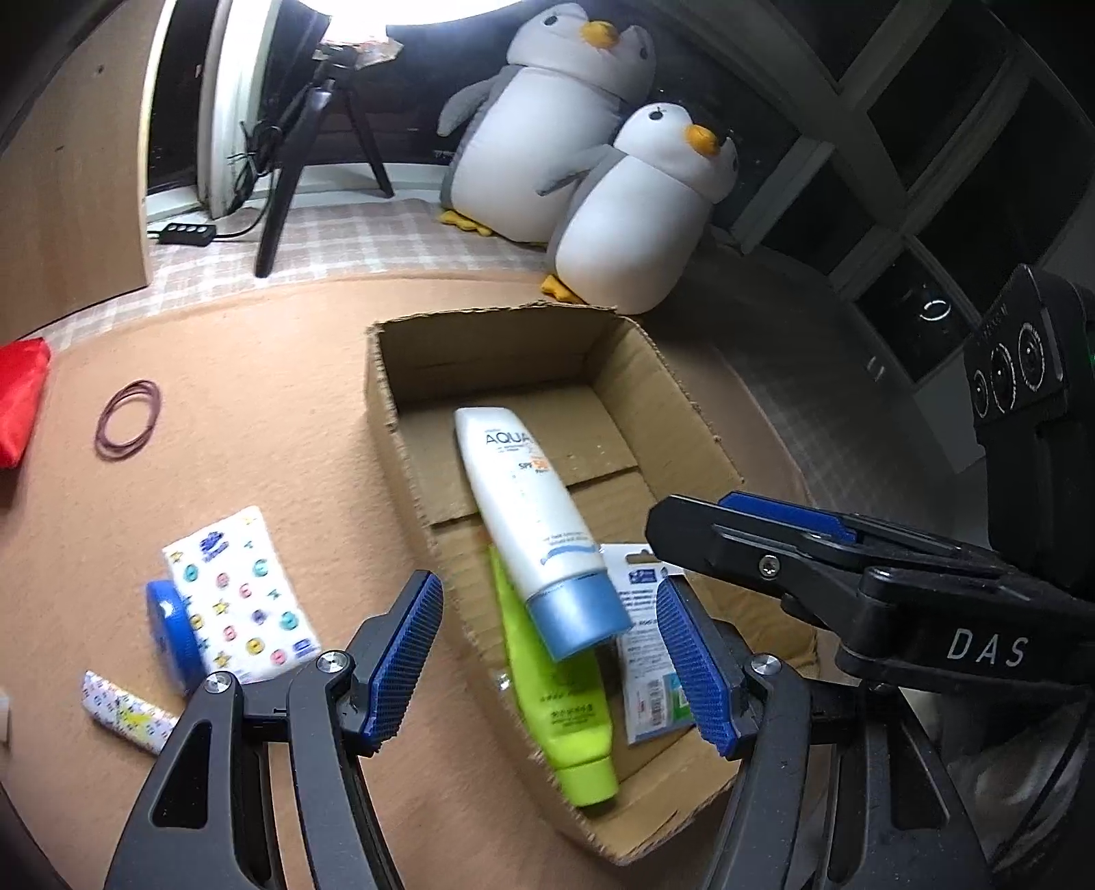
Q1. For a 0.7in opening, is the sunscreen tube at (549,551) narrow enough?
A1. nope

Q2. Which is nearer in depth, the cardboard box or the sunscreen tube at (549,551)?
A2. Measured from the camera, the closer of the cardboard box and the sunscreen tube at (549,551) is the sunscreen tube.

